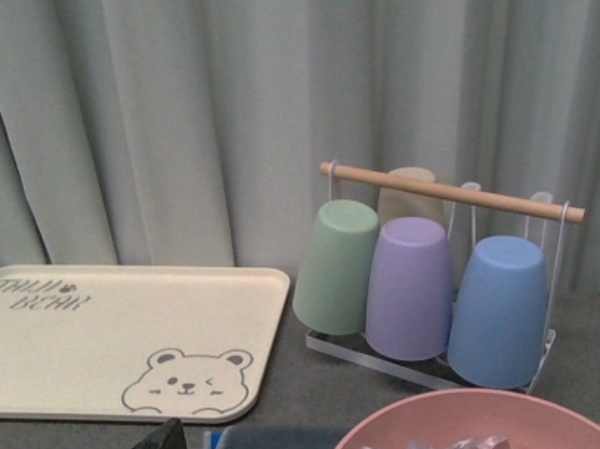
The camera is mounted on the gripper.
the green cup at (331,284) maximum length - 122 millimeters.
